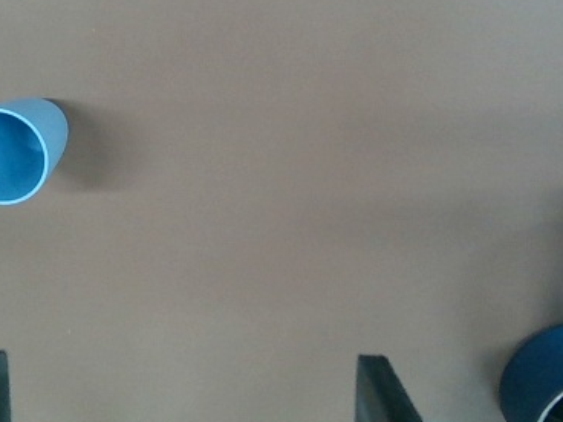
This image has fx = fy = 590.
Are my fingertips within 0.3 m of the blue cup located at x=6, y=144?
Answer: No.
